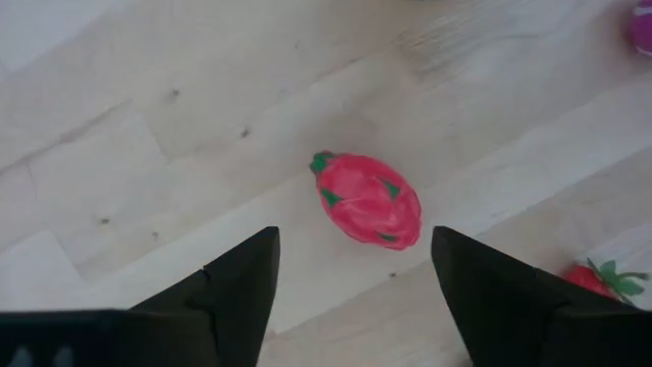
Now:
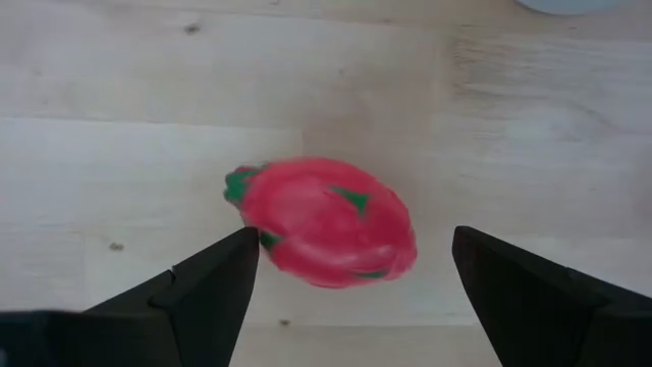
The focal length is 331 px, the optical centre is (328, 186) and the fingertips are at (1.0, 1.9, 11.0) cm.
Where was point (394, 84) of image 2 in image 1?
[379, 92]
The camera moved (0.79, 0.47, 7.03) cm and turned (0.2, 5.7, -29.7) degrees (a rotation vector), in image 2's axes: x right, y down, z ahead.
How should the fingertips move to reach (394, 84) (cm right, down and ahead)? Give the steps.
In image 1: (379, 92)
Lens distortion: small
With the camera's turn undone = (379, 92) rotated by (-0.2, -5.7, 29.7) degrees = (386, 123)
Disparity in y = 123 - 84 = 39 px
Pixels from centre = 123 - 186 = -63 px
Depth = (focal length * move down - pixels from centre * move ahead) / disparity = (331 * 0.47 - (-63) * 7.03) / 39 = (155.57 - (-442.89)) / 39 = 598.46 / 39 = 15.3 cm
Right of the camera = (x - centre x) * depth / focal length = (394 - 328) * 15.3 / 331 = 3.1 cm
Down from the camera = (y - centre y) * depth / focal length = (84 - 186) * 15.3 / 331 = -4.7 cm
From the fingertips = (right, down, depth) - fingertips = (3.1, -4.7, 15.3) - (1.0, 1.9, 11.0) = (2.1, -6.6, 4.3) cm
Is that point where the fingertips would close? no
